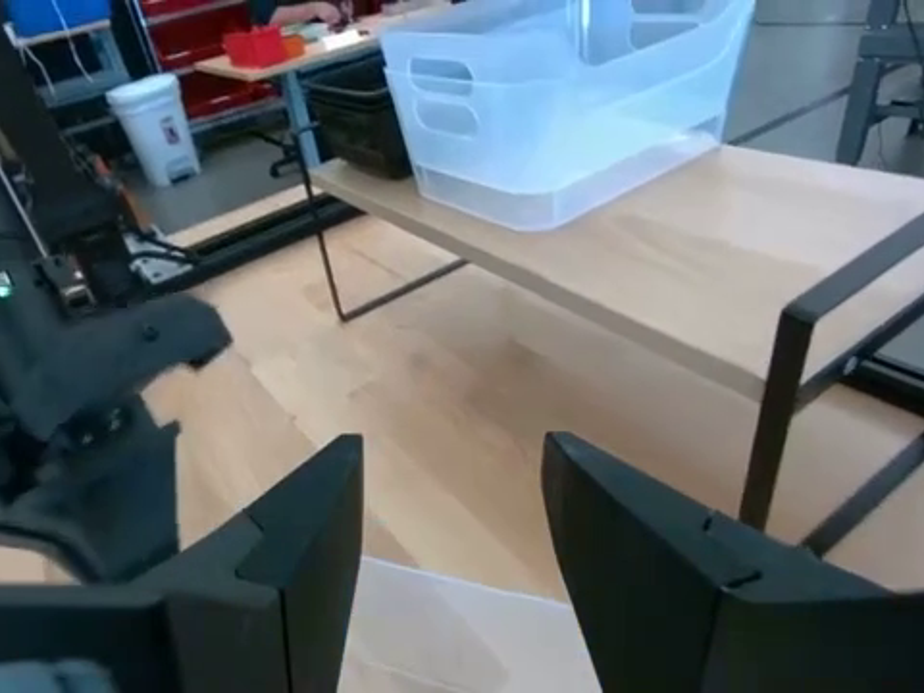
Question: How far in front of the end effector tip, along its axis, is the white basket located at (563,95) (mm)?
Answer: The white basket located at (563,95) is 227 mm ahead.

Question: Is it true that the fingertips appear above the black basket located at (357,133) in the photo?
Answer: No.

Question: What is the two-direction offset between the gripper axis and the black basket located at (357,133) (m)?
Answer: In the gripper's frame, pointing the fingers straight at the black basket located at (357,133) calls for a shift of 0.036 m to the left and 0.044 m up.

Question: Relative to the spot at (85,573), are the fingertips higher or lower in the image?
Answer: The fingertips are higher in the image.

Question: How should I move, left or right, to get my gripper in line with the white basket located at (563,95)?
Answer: Right!

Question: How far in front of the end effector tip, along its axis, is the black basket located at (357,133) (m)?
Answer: Around 0.373 m forward.

